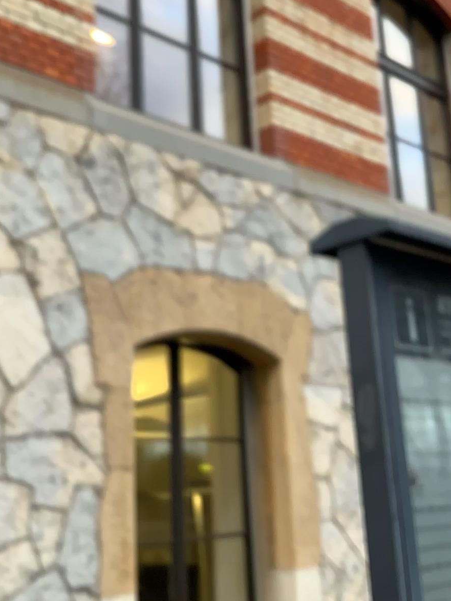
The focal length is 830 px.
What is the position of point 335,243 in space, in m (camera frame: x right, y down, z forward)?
(0.26, -0.14, 1.97)

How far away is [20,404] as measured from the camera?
440 centimetres

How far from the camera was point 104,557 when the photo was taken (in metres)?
4.58

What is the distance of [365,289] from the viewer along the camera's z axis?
1.99 m

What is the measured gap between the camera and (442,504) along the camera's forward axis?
2050 mm

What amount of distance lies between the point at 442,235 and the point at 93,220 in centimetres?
309

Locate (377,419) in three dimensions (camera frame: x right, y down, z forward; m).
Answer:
(0.35, 0.27, 1.96)

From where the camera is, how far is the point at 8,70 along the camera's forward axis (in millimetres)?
4736

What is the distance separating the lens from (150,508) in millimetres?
4954

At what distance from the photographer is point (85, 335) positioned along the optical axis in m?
4.77

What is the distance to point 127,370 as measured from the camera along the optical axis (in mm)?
4904

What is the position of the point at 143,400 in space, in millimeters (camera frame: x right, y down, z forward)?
(-485, 586, 4966)

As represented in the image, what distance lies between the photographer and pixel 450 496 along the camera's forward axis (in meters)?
2.08
